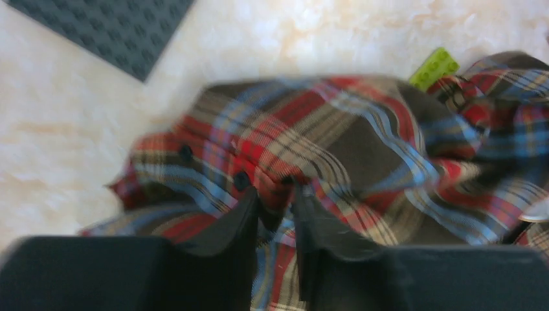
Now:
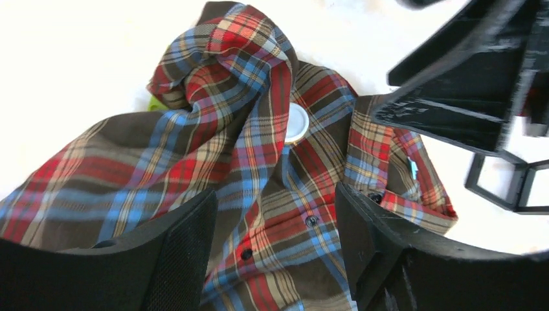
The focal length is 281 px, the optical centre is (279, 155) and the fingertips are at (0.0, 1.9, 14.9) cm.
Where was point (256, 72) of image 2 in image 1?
[539, 143]
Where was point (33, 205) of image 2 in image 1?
[329, 93]
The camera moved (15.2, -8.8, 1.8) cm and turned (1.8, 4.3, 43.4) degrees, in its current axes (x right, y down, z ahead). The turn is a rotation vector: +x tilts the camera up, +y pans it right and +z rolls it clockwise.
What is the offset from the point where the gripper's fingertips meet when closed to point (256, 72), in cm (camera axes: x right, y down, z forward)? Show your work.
Same point in image 1: (539, 143)
Lens distortion: small
Without the rotation = (539, 143) rotated by (-1.8, -4.3, -43.4) degrees = (432, -5)
Disparity in x = 432 − 256 = 176 px
Pixels from centre = 432 − 279 = 153 px
Depth = (focal length × move right − pixels from centre × move ahead) ÷ disparity = (281 × 15.2 − 153 × 1.8) ÷ 176 = (4271.2 − 275.4) ÷ 176 = 3995.8 ÷ 176 = 22.7 cm
Right of the camera = (x − centre x) × depth ÷ focal length = (256 − 279) × 22.7 ÷ 281 = -1.9 cm
Down from the camera = (y − centre y) × depth ÷ focal length = (72 − 155) × 22.7 ÷ 281 = -6.7 cm
Offset = (right, down, depth) − fingertips = (-1.9, -6.7, 22.7) − (0.0, 1.9, 14.9) = (-1.9, -8.6, 7.8) cm
Would the fingertips close on that exact spot? no
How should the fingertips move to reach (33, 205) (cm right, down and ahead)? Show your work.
Same point in image 1: (329, 93)
Lens distortion: small
Without the rotation = (329, 93) rotated by (-1.8, -4.3, -43.4) degrees = (257, 92)
Disparity in x = 257 − 33 = 224 px
Pixels from centre = 257 − 279 = -22 px
Depth = (focal length × move right − pixels from centre × move ahead) ÷ disparity = (281 × 15.2 − (-22) × 1.8) ÷ 224 = (4271.2 − (-39.6)) ÷ 224 = 4310.8 ÷ 224 = 19.2 cm
Right of the camera ≈ -17.1 cm
Down from the camera ≈ 3.5 cm
Offset = (right, down, depth) − fingertips = (-17.1, 3.5, 19.2) − (0.0, 1.9, 14.9) = (-17.1, 1.6, 4.3) cm
Would the fingertips close on that exact spot? no
